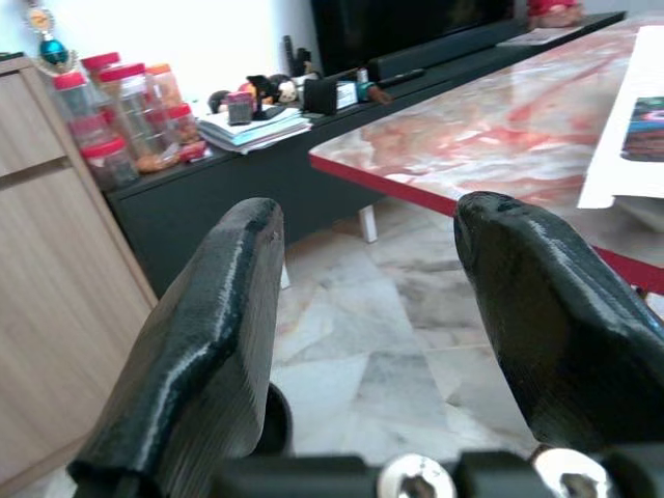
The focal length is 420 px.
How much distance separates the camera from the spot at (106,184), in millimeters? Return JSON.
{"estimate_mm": 1044}

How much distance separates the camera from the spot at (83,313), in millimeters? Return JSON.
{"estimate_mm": 931}

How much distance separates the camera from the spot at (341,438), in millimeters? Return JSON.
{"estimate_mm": 977}

